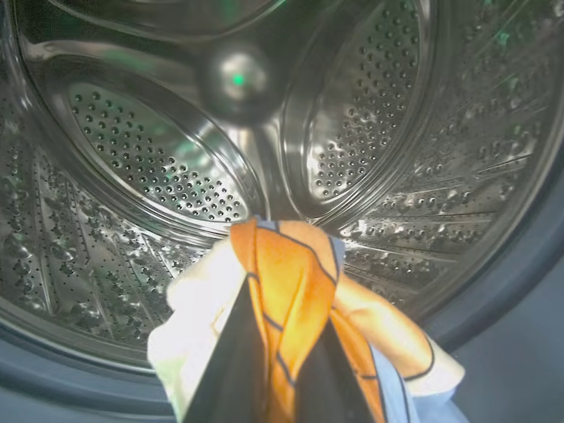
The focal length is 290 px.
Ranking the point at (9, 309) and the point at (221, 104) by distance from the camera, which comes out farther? The point at (221, 104)
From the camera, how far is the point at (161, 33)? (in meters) ~0.315 m
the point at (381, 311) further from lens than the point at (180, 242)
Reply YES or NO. NO
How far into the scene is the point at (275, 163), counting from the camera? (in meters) ~0.414 m
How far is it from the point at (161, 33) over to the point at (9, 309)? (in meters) ~0.300 m
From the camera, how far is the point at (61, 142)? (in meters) ~0.381 m
